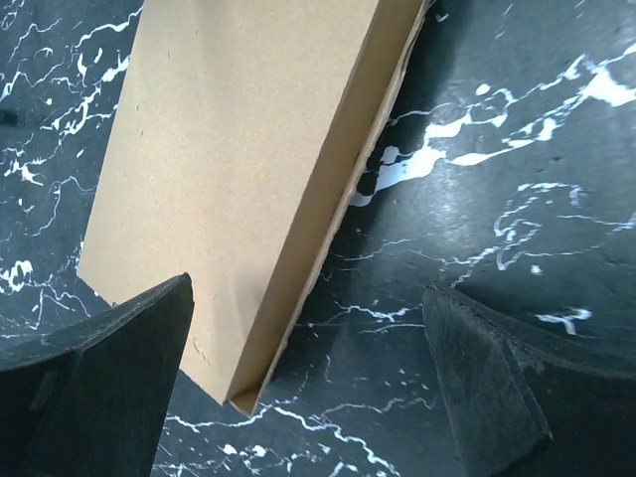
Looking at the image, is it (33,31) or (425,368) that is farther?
(33,31)

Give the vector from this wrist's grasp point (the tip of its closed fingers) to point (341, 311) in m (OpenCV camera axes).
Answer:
(0.016, 0.014, 0.035)

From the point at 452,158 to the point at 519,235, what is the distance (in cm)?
3.9

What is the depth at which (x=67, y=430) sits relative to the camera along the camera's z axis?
0.074 meters

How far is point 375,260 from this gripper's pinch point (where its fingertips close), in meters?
0.041

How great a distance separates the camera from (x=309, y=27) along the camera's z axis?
150 mm

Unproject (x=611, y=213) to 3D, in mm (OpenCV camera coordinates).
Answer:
(103, -10, 132)

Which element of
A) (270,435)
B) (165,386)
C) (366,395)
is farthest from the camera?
(270,435)

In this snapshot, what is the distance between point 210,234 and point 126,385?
0.300 ft

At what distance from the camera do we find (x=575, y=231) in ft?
0.452

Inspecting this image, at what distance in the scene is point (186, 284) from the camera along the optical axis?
14.5 cm

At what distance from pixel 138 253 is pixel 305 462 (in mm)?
138

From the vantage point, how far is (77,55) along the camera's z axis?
280 mm

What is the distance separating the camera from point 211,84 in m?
0.175

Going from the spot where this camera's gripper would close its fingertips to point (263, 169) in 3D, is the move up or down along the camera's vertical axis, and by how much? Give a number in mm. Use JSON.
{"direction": "up", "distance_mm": 49}

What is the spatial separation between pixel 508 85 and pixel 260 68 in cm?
9.8

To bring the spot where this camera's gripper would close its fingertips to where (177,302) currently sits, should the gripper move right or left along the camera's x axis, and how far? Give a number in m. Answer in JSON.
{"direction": "left", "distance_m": 0.044}

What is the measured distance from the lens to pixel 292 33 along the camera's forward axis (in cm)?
15.4

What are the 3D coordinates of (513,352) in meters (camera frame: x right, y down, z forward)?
(0.044, 0.024, 0.083)

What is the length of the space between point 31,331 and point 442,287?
34.6 centimetres

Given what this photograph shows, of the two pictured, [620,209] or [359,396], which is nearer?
[620,209]

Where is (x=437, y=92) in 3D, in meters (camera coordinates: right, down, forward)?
(0.052, -0.061, 0.159)

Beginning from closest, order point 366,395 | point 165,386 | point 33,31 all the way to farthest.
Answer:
point 165,386 < point 366,395 < point 33,31

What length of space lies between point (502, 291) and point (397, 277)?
1.63 inches

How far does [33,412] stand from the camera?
6.5 cm

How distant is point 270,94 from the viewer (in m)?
0.160

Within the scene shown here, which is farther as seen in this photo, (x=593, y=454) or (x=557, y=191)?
(x=557, y=191)
